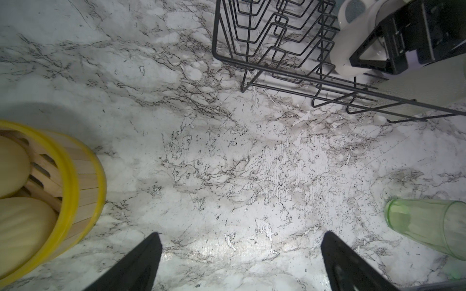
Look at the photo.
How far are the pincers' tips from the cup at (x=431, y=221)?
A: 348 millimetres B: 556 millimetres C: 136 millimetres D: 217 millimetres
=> A: 348 millimetres
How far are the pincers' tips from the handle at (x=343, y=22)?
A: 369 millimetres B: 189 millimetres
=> A: 369 millimetres
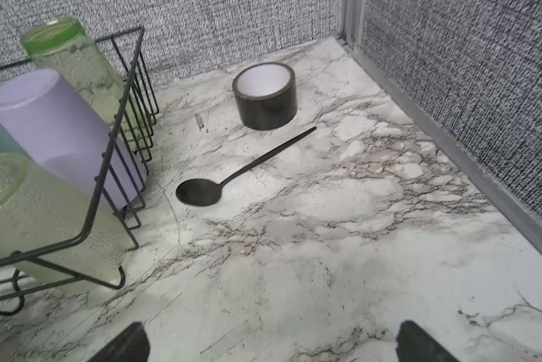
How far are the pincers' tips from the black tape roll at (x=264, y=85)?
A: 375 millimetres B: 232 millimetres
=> A: 375 millimetres
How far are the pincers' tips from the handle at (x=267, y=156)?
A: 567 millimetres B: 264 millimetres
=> B: 264 millimetres
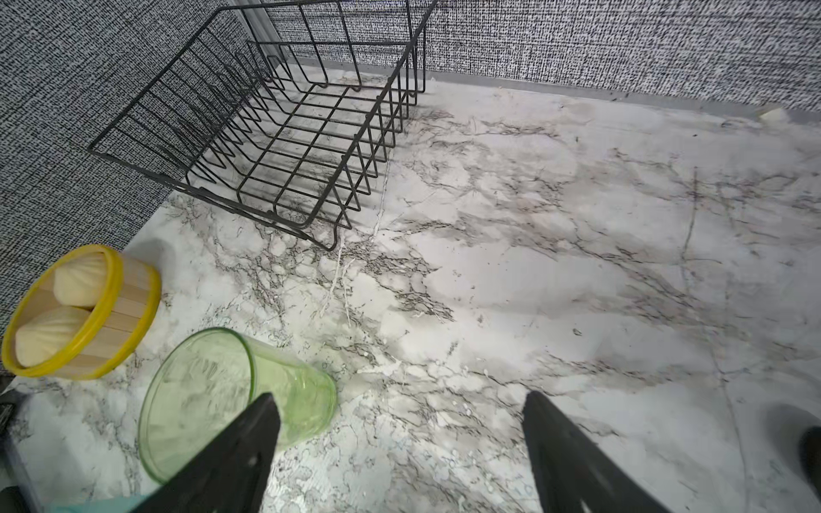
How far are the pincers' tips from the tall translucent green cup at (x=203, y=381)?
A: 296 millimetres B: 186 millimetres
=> B: 186 millimetres
